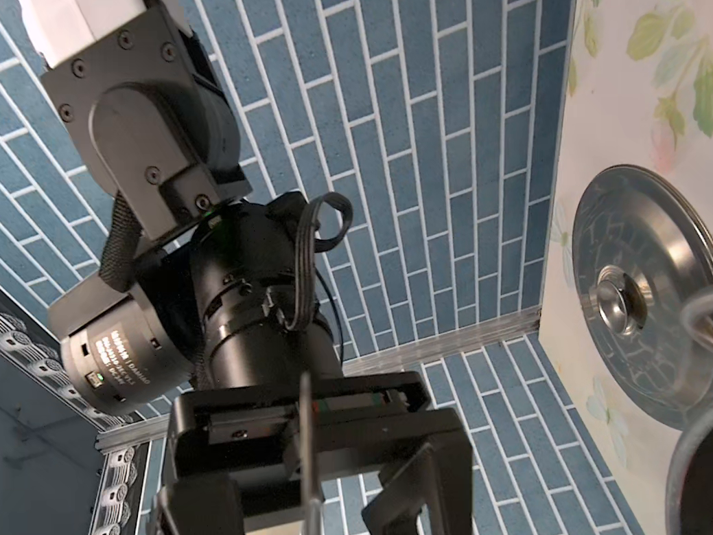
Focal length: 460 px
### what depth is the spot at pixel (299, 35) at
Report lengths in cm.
Around 53.6 centimetres

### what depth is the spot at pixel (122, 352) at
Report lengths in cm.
Around 19.8 centimetres

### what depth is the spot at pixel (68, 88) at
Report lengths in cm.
Around 18.0 centimetres

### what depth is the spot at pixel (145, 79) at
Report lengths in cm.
Around 18.6 centimetres

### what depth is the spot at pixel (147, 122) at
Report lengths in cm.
Around 18.2 centimetres

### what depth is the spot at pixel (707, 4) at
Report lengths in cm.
Around 36.4 centimetres

